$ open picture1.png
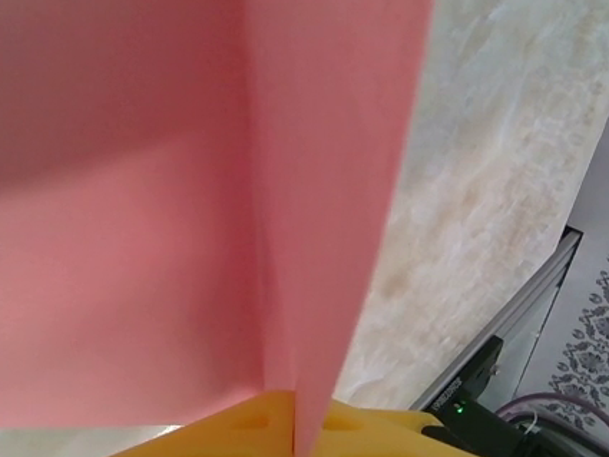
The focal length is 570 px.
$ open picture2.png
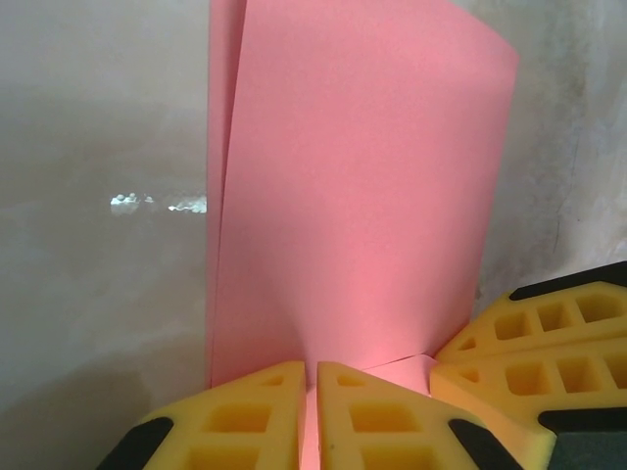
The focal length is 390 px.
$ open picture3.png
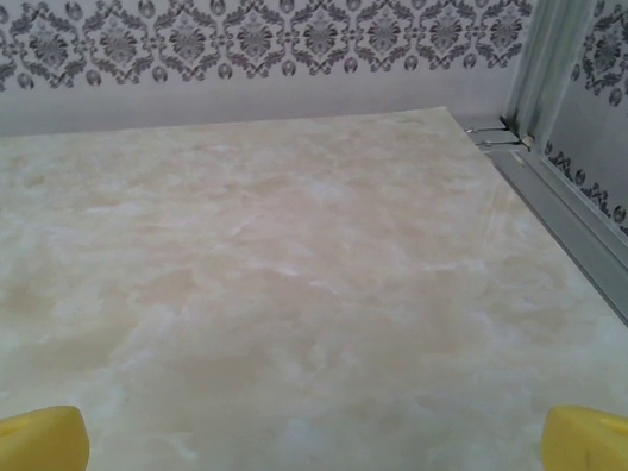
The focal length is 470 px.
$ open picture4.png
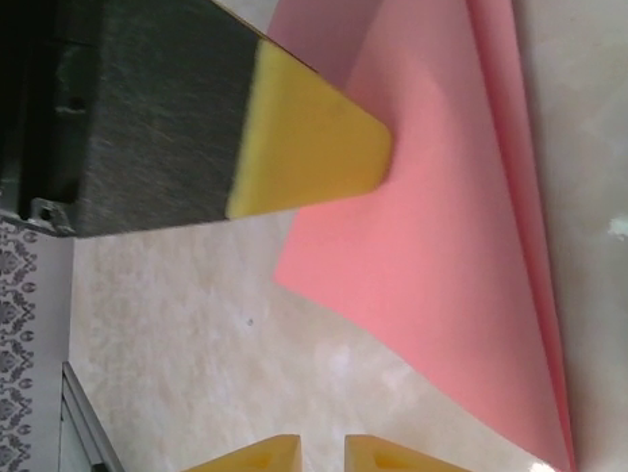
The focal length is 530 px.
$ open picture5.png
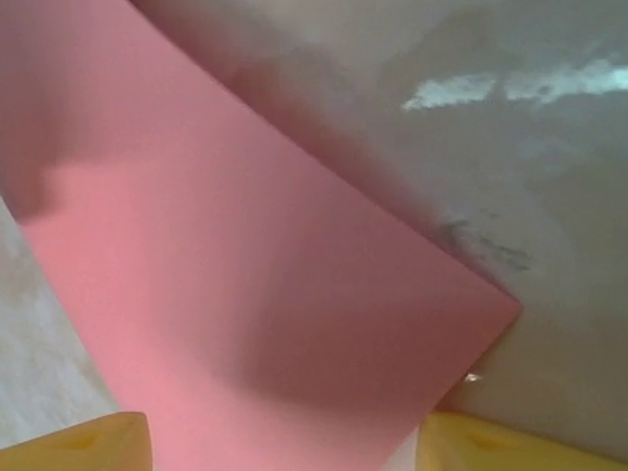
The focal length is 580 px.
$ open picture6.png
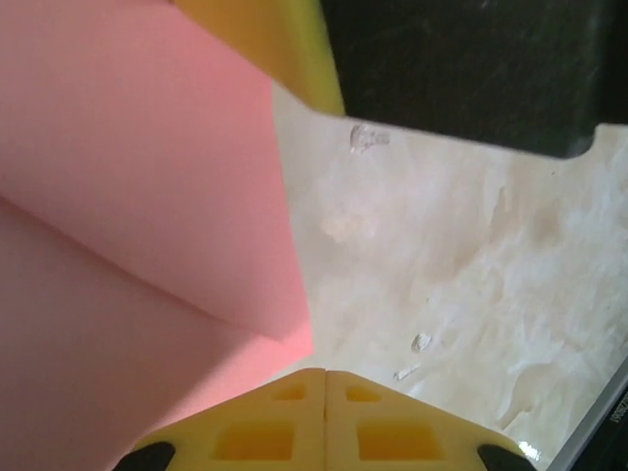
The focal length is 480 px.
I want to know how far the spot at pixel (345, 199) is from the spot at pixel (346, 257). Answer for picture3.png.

Somewhere around 2.5 inches.

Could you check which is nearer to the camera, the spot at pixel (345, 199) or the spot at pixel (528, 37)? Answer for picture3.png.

The spot at pixel (345, 199), by the look of it.

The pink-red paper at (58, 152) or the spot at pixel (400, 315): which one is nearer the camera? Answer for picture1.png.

Should be the pink-red paper at (58, 152).

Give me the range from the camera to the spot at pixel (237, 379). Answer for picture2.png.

It's about 3.1 inches away.

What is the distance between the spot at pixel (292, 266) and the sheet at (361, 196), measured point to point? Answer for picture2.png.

Roughly 1.0 inches.

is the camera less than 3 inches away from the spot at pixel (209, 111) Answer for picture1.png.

No.

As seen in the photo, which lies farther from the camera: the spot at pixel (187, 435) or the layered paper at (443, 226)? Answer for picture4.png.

My answer is the spot at pixel (187, 435).

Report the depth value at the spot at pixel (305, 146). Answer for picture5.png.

Close to 3.9 inches.

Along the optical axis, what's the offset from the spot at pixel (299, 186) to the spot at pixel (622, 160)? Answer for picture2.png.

It's 5.0 inches deeper.

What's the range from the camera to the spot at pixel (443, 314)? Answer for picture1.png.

Its depth is about 14.5 inches.

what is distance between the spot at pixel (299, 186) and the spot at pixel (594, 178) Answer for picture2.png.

About 7.1 inches apart.

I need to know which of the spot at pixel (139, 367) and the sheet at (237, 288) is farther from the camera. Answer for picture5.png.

The spot at pixel (139, 367), it's more distant.

